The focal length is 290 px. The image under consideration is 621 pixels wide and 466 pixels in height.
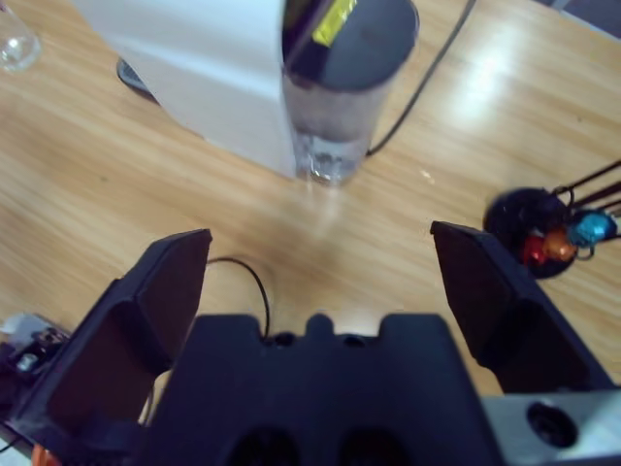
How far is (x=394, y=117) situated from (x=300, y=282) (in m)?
0.242

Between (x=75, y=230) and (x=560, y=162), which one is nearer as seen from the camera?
(x=75, y=230)

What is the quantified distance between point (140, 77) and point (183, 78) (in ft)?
0.263

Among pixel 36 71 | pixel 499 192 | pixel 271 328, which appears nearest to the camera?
pixel 271 328

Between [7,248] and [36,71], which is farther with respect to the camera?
[36,71]

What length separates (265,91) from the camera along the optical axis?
21.2 centimetres

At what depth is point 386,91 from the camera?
0.203 m

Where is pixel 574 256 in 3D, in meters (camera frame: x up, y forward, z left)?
(-0.012, 0.324, -0.292)

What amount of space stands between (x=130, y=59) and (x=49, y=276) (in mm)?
254

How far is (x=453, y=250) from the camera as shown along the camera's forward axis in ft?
0.347

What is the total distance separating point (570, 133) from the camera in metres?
0.368

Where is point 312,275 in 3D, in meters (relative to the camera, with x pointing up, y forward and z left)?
(-0.032, 0.327, 0.007)

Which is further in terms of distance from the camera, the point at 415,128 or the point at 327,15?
the point at 415,128

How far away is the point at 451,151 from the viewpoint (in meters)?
0.361

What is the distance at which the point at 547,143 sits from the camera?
14.34 inches

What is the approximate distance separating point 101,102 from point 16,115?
12.1cm

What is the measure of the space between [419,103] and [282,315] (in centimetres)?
31.9

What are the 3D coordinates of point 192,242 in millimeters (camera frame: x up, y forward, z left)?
(2, 106, 47)

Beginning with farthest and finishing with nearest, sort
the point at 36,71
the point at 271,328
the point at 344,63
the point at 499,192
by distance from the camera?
the point at 36,71, the point at 499,192, the point at 271,328, the point at 344,63

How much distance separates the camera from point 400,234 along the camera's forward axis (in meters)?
0.338

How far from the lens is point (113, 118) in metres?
0.368

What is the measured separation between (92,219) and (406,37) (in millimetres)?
374

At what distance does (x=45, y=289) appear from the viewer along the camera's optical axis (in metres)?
0.320
